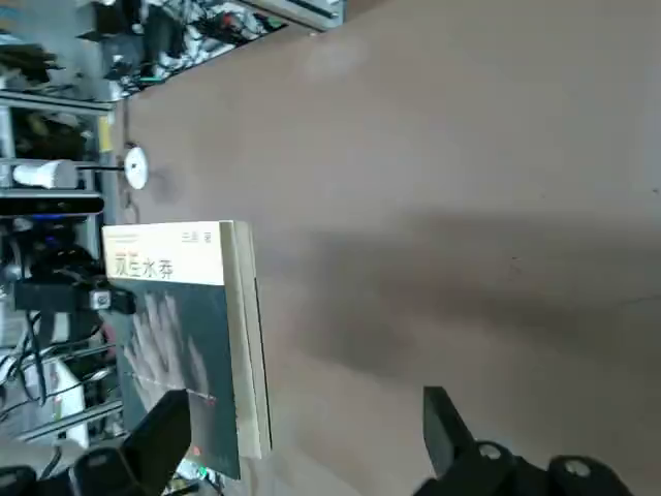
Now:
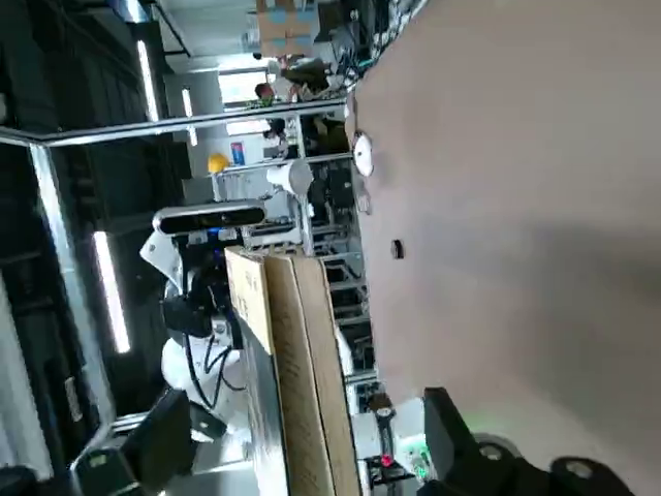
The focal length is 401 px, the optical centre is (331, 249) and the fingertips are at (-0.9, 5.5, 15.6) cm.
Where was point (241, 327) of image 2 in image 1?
[137, 291]
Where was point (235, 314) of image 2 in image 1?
[121, 284]
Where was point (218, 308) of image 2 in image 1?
[94, 283]
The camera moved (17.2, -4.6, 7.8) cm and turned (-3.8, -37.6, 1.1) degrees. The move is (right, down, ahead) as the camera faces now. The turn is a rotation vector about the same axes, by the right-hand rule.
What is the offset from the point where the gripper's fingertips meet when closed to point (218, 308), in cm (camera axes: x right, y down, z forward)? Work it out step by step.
Match in image 1: (94, 283)
Lens distortion: small
With the camera's turn undone = (94, 283) rotated by (3.8, 37.6, -1.1) degrees = (381, 254)
Parallax in x = 381 - 218 = 163 px
Pixels from centre = 381 - 331 = 50 px
Depth = (focal length · move right - pixels from centre · move ahead) / parallax = (401 · 17.2 - 50 · 7.8) / 163 = (6897.2 - 390) / 163 = 6507.2 / 163 = 39.9 cm
Right of the camera = (x - centre x) · depth / focal length = (218 - 331) · 39.9 / 401 = -11.2 cm
Down from the camera = (y - centre y) · depth / focal length = (308 - 249) · 39.9 / 401 = 5.9 cm
Offset = (right, down, depth) - fingertips = (-11.2, 5.9, 39.9) - (-0.9, 5.5, 15.6) = (-10.3, 0.4, 24.3) cm
Between the fingers? no
